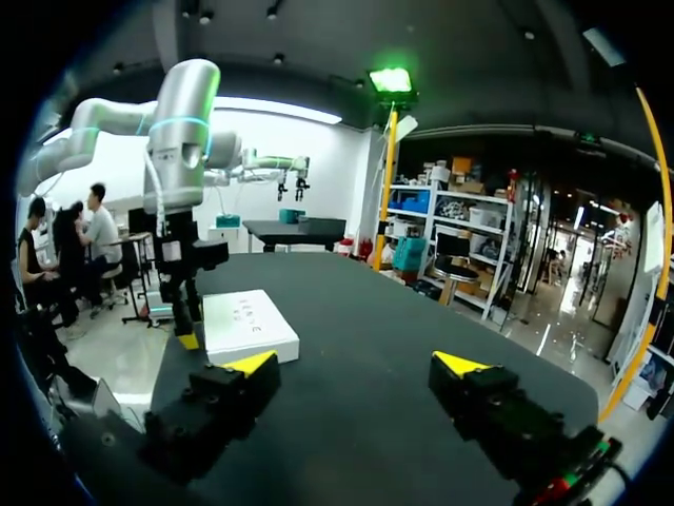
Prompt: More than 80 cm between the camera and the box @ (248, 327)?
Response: no

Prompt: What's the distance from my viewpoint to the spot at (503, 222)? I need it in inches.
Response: The camera is 89.6 in from the spot at (503, 222).

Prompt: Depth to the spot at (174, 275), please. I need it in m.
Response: About 0.223 m from the camera.

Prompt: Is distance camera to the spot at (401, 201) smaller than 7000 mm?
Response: yes

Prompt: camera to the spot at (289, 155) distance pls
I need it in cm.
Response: It's roughly 306.8 cm from the lens.

